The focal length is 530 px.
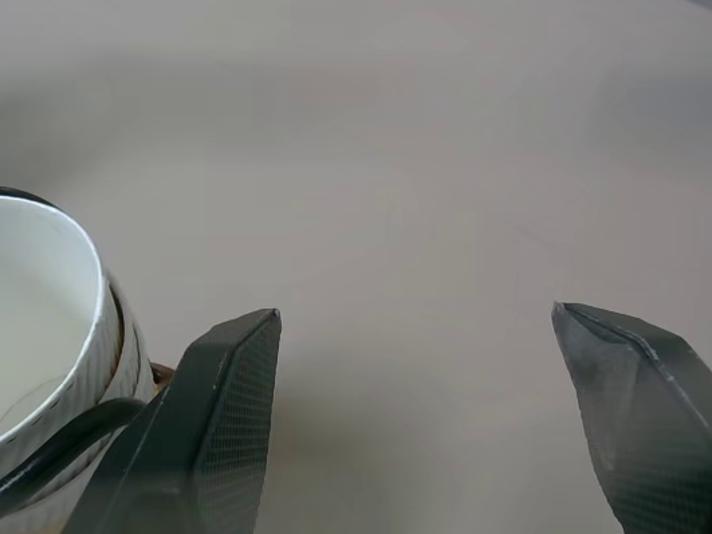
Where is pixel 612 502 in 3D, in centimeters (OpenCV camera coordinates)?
(3.9, 3.5, 7.7)

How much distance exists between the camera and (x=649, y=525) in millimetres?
68

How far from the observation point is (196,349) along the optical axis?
7.5 centimetres

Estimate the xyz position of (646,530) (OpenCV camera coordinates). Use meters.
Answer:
(0.039, 0.036, 0.069)

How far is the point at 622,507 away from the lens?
75 millimetres

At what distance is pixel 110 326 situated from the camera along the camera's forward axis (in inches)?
4.98

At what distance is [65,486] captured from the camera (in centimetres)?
11.9

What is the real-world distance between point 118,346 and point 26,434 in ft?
0.098

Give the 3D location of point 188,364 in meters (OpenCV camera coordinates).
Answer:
(-0.023, 0.013, 0.072)

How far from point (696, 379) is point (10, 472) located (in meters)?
0.122

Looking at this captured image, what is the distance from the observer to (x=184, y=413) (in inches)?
2.52

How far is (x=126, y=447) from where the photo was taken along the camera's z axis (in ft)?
0.200

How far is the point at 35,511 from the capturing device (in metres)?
0.116

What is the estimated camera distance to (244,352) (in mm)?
77

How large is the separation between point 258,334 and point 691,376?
62 mm

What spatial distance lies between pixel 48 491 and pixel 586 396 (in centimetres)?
11.1
